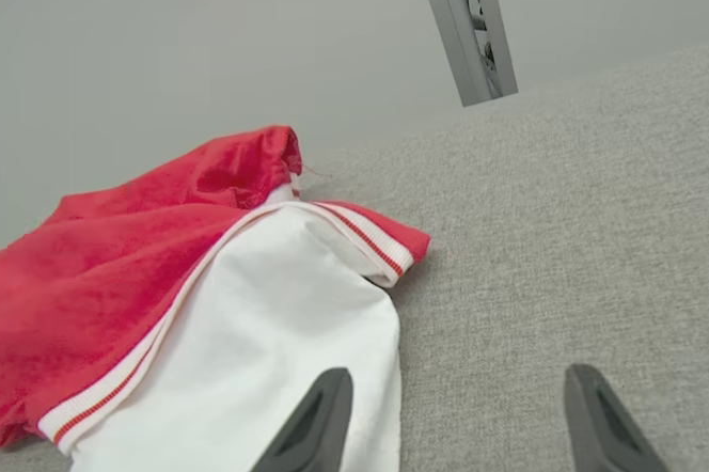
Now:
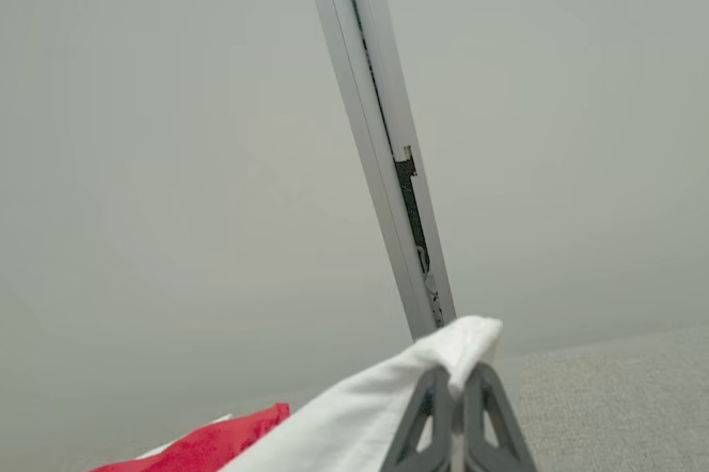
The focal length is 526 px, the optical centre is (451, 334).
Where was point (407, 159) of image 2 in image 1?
out of view
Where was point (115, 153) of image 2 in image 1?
out of view
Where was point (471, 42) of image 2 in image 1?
out of view
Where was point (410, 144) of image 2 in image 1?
out of view
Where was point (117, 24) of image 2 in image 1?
out of view
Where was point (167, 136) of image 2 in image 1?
out of view
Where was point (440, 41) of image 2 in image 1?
out of view
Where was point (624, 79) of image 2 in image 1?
out of view
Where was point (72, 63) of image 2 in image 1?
out of view
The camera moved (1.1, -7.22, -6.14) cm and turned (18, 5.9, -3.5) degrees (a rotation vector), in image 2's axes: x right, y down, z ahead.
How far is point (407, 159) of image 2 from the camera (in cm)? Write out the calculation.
Match in image 1: out of view, so can't triangulate
Estimated depth ≈ 62.3 cm
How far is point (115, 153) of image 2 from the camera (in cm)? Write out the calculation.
Match in image 1: out of view, so can't triangulate
Estimated depth ≈ 62.2 cm
